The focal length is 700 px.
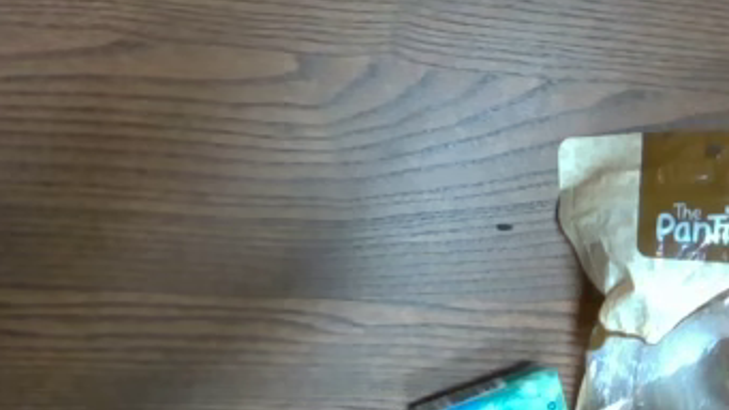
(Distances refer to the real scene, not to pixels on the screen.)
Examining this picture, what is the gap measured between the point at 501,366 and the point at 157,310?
0.590ft

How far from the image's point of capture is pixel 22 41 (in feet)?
1.128

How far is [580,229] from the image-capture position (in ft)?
1.175

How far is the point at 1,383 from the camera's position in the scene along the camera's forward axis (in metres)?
0.347

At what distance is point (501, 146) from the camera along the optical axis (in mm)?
364

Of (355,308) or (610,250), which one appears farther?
(355,308)

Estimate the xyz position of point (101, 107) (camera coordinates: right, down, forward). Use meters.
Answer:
(-0.125, -0.046, 0.347)

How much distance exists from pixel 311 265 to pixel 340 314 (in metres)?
0.030

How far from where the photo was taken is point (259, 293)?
356 millimetres

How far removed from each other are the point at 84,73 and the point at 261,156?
92 millimetres

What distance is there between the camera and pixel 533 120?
366mm

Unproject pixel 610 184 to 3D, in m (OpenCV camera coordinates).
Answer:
(0.127, -0.010, 0.348)

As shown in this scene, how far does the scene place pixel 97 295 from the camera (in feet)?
1.147

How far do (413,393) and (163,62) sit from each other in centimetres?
21.0

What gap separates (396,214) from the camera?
1.182 ft

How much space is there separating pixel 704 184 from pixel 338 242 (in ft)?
0.603

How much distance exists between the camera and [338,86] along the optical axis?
0.357 meters

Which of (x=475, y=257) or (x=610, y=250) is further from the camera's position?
(x=475, y=257)

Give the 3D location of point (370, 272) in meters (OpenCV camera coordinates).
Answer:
(0.004, 0.035, 0.360)

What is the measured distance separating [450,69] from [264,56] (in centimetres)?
9.4
